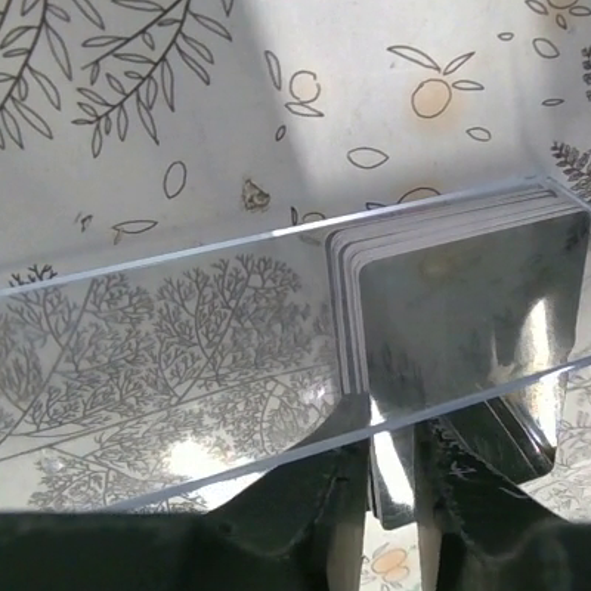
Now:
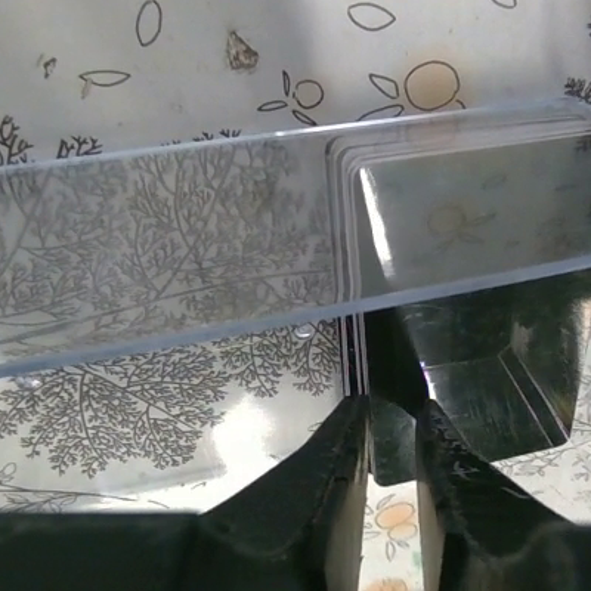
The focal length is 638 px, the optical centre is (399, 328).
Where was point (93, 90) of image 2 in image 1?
[124, 238]
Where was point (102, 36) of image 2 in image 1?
[133, 193]
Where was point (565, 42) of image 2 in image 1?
[532, 163]
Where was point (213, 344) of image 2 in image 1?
[227, 433]
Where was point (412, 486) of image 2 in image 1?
[408, 528]
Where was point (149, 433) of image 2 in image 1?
hidden
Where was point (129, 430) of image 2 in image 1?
hidden
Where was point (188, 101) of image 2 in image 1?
[208, 238]
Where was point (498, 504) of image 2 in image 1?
on the gripper
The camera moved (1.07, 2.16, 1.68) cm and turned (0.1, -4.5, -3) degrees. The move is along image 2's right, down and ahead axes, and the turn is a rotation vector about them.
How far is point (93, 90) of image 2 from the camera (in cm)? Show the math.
In image 1: (124, 238)
Lens distortion: small
Corrected for the turn = (124, 238) rotated by (-0.1, 4.5, 3) degrees = (186, 229)
Shift in y = 229 − 90 = 139 px
Pixels from centre = 229 − 328 = -99 px
Depth = (focal length × move down − pixels from centre × move ahead) / shift = (638 × 2.16 − (-99) × 1.68) / 139 = (1378.08 − (-166.32)) / 139 = 1544.4 / 139 = 11.1 cm
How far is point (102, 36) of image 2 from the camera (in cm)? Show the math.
In image 1: (133, 193)
Lens distortion: small
Corrected for the turn = (133, 193) rotated by (-0.1, 4.5, 3) degrees = (197, 186)
Shift in y = 186 − 36 = 150 px
Pixels from centre = 186 − 328 = -142 px
Depth = (focal length × move down − pixels from centre × move ahead) / shift = (638 × 2.16 − (-142) × 1.68) / 150 = (1378.08 − (-238.56)) / 150 = 1616.64 / 150 = 10.8 cm
